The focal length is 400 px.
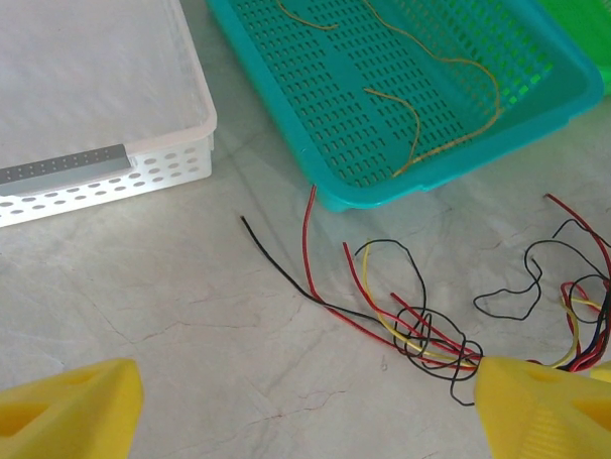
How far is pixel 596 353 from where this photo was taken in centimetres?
32.3

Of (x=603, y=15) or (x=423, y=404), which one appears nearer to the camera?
(x=423, y=404)

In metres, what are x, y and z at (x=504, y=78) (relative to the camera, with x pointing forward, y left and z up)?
(0.371, -0.188, 0.143)

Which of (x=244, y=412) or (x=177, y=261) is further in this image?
(x=177, y=261)

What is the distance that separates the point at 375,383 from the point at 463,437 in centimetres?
7.7

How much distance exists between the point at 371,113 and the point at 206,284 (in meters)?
0.23

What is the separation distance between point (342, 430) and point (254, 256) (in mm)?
148

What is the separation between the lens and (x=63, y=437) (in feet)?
0.21

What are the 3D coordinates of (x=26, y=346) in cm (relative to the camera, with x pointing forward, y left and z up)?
(28.0, 19.9, -8.4)

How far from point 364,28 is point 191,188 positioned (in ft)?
0.88

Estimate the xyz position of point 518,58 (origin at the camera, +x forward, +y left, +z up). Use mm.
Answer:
(354, -192, 155)

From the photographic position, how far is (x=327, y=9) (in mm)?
442

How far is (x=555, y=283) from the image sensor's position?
0.36m

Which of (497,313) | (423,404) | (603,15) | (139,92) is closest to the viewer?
(423,404)

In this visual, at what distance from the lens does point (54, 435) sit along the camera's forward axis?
2.50 inches

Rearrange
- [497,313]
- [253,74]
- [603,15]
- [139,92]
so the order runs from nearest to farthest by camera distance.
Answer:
[253,74]
[497,313]
[139,92]
[603,15]

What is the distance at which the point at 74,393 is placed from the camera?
0.238ft

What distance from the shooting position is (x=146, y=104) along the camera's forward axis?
364 millimetres

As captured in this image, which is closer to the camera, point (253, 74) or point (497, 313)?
point (253, 74)

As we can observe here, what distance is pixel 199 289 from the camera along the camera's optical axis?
0.31 metres

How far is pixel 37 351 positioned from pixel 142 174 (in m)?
0.15

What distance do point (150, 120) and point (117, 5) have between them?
5.87 inches

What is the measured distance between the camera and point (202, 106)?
286 mm
